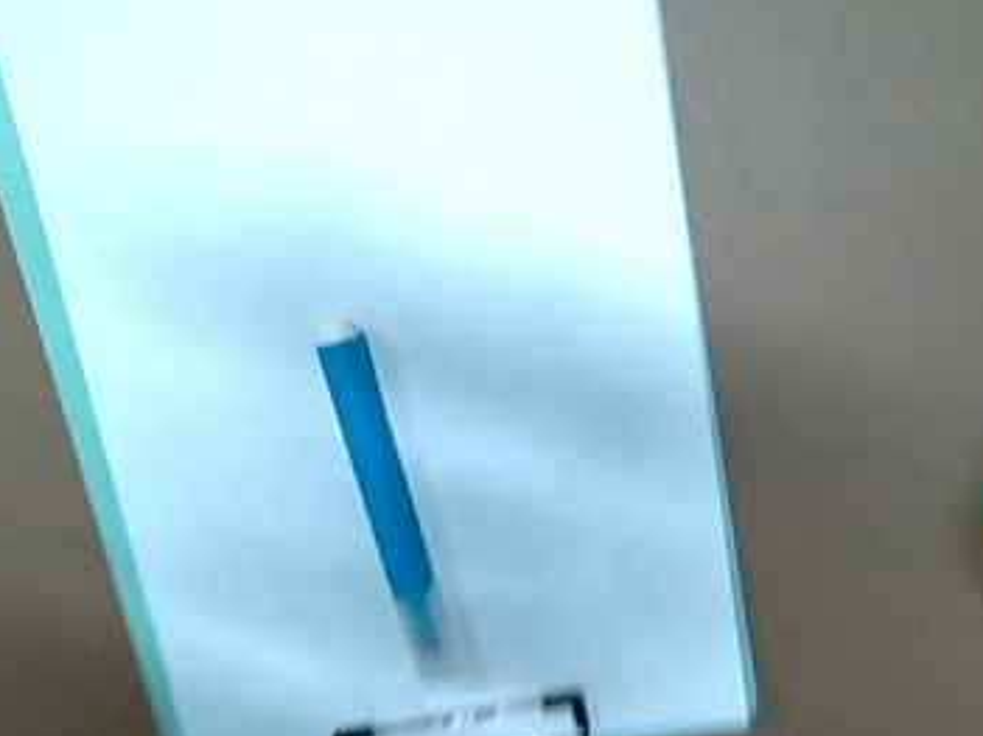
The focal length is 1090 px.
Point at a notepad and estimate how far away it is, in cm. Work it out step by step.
Location: (359, 96)
Edges: (55, 376), (692, 267)
Apparent size = √((692 − 55)² + (376 − 267)²) = 646 px
Real size ≈ 22.2 cm
Distance = focal length × real size ÷ apparent size = 1090 × 22.2 ÷ 646 = 37.5 cm
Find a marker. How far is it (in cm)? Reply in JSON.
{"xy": [348, 362], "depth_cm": 35.9}
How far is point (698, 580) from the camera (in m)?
0.389
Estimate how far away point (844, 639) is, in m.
0.396
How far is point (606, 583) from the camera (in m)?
0.390
